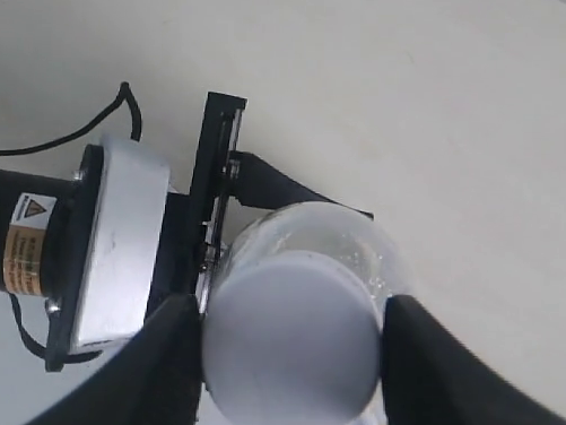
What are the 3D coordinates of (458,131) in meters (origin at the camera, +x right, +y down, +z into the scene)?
(0.110, -0.051, 0.349)

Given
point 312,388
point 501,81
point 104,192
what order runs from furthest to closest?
point 501,81
point 104,192
point 312,388

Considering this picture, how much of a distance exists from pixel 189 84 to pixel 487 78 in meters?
0.198

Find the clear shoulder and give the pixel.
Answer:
(367,256)

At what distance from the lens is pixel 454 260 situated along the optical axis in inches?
13.09

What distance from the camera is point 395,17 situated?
37.1 centimetres

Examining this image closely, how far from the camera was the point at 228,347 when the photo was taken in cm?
10.6

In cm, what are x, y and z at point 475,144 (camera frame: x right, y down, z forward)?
(12.0, -4.3, 34.5)

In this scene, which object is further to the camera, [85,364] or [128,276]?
[85,364]

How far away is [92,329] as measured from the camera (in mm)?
179

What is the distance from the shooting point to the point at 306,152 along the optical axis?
36.0cm

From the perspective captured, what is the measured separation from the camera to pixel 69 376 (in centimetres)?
35.4

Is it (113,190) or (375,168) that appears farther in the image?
(375,168)

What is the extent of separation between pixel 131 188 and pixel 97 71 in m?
0.252

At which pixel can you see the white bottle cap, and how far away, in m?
(290, 344), 0.102 m

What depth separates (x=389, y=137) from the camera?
1.162 feet

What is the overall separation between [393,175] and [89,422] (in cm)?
29.5

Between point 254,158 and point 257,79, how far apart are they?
0.143 meters

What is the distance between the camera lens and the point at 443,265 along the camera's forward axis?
0.333 m
